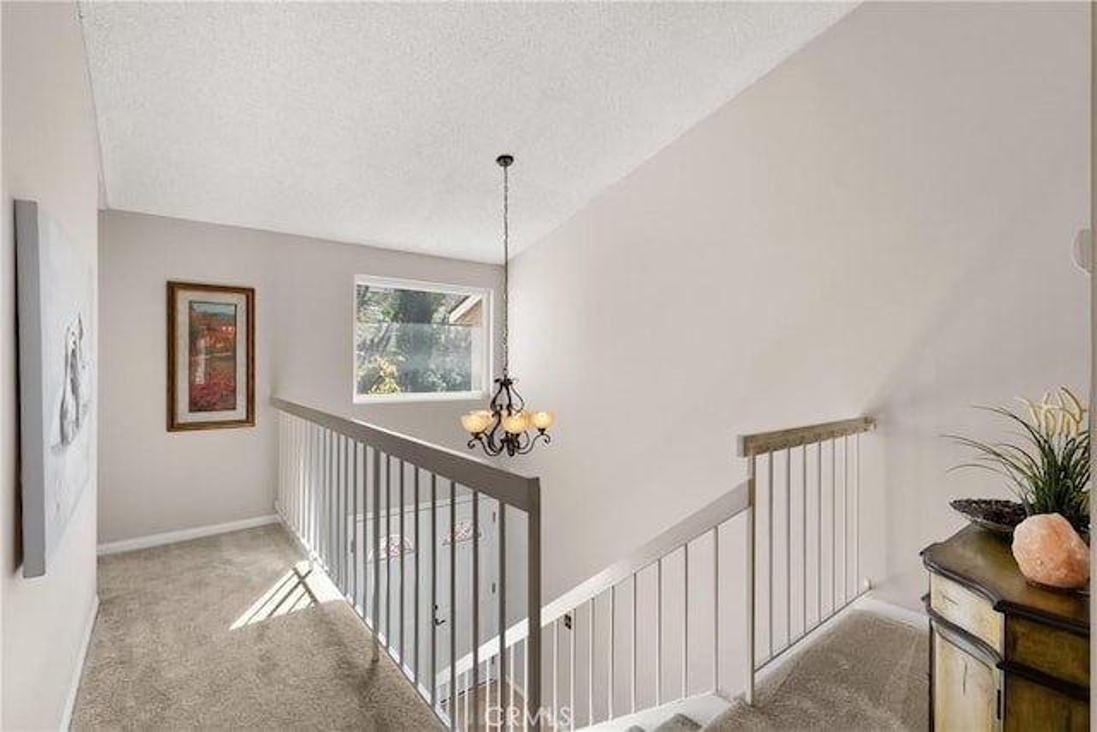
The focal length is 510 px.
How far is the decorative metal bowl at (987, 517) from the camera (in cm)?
159.4
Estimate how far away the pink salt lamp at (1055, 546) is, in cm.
112.7
